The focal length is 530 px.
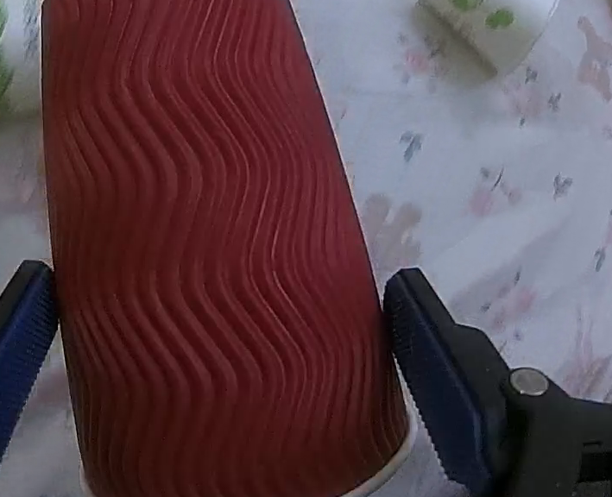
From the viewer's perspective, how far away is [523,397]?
0.253 ft

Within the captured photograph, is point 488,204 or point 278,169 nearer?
point 278,169

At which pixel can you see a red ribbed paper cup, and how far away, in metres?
[209,204], 0.092 metres

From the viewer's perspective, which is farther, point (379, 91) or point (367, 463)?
point (379, 91)

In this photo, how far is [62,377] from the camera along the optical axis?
244mm

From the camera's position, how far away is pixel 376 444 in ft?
0.324

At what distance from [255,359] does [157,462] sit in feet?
0.086

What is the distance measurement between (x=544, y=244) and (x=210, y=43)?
321 mm

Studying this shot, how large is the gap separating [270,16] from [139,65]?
32mm

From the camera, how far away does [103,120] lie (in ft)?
0.307

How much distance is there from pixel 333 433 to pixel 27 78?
195mm

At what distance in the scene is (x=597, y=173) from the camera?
373 mm

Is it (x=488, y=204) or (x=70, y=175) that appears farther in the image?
(x=488, y=204)

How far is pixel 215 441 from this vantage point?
0.088 meters

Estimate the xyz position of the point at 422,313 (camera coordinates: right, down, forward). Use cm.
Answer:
(2.2, 1.3, 9.8)

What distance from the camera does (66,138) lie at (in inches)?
3.83

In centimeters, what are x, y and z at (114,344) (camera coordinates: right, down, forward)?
(-3.4, 1.8, 9.1)

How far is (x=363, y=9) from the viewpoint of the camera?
319 millimetres
